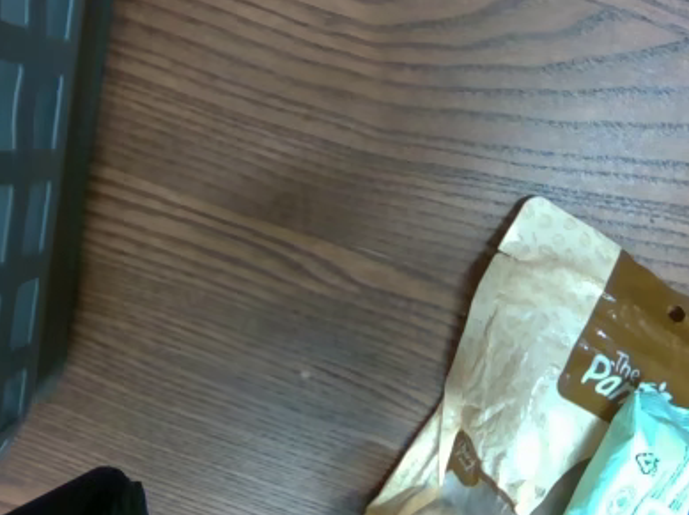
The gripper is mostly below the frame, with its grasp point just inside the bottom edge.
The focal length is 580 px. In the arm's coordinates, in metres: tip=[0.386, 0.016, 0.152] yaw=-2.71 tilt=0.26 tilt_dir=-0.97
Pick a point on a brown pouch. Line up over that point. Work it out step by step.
Brown pouch: pixel (581, 330)
Going straight down, the gripper lands at: (423, 305)
Offset right in the image ≈ 0.061 m
Offset up in the image ≈ -0.002 m
Image right, in the arm's axes = (cos(yaw), sin(yaw)) = (cos(-2.71), sin(-2.71)) = (-0.908, -0.418)
Image up, in the arm's axes = (-sin(yaw), cos(yaw)) = (0.418, -0.908)
Move = offset right × image right + offset up × image up = 0.061 × (-0.908, -0.418) + (-0.002) × (0.418, -0.908) = (-0.056, -0.024) m
Goal = tip + move = (0.386, 0.016) + (-0.056, -0.024) = (0.330, -0.008) m
Distance to move = √((-0.056)² + (-0.024)²) = 0.061 m
Lined up before moving (within 0.02 m)? 0.061 ≥ 0.02, so no
